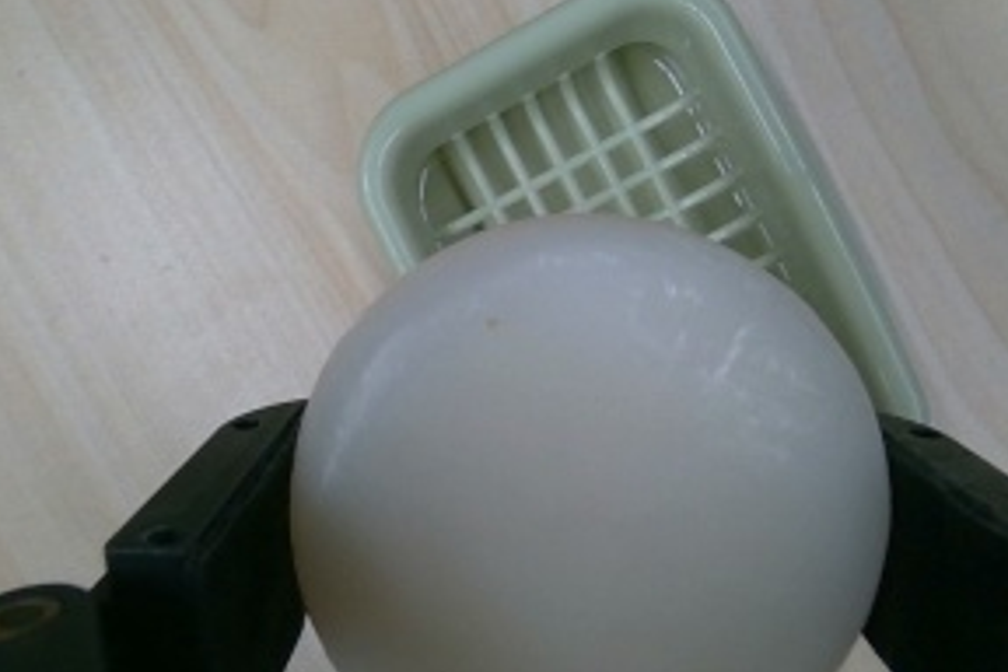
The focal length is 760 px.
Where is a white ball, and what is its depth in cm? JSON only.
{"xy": [593, 481], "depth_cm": 7.4}
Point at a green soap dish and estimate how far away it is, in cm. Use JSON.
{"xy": [614, 113], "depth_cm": 17.1}
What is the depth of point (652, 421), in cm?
7.3
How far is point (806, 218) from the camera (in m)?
0.15
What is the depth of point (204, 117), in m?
0.19
